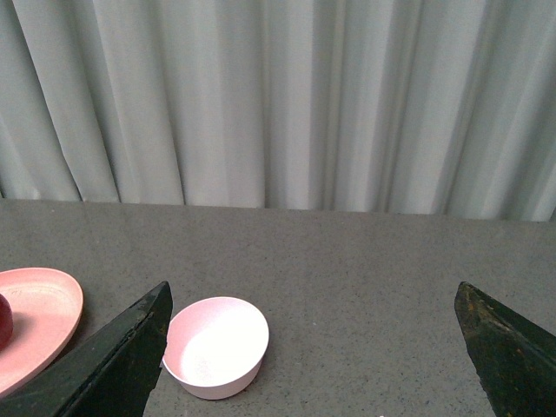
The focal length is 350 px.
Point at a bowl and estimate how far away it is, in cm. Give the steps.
Position in the image: (217, 338)
Endpoints: (197, 396), (231, 297)
Span in pixels = sqrt((231 - 197)^2 + (396 - 297)^2) = 105 px
Real span: about 12.2 cm
Distance from the camera = focal length * real span / span in pixels = 350 * 12.2 / 105 = 40.7 cm
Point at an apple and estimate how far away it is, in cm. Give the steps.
Position in the image: (6, 321)
Endpoints: (6, 300), (6, 343)
Span in pixels = 343 - 300 = 43 px
Real span: about 5.3 cm
Distance from the camera = focal length * real span / span in pixels = 350 * 5.3 / 43 = 43.1 cm
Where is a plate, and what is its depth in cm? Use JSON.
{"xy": [43, 295], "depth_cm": 50.0}
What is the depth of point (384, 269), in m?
0.56
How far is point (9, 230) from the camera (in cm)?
66.3
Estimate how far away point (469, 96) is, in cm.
61.3
